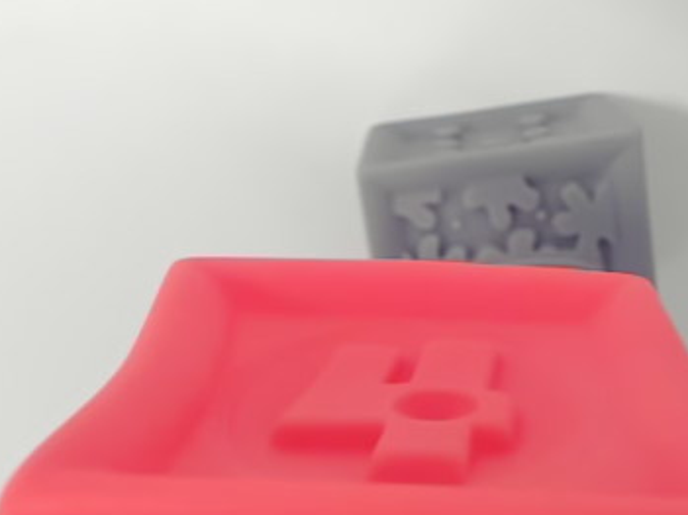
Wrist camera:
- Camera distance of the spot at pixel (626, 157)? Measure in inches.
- Approx. 7.3in.
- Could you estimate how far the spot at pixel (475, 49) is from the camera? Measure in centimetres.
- Approx. 23.1cm.
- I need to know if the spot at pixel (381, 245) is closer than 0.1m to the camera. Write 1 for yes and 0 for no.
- 0
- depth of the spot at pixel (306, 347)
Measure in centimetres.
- Approx. 9.5cm.
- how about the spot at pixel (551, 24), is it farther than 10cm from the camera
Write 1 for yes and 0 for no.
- 1
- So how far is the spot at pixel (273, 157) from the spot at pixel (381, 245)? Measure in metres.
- Approx. 0.059m.
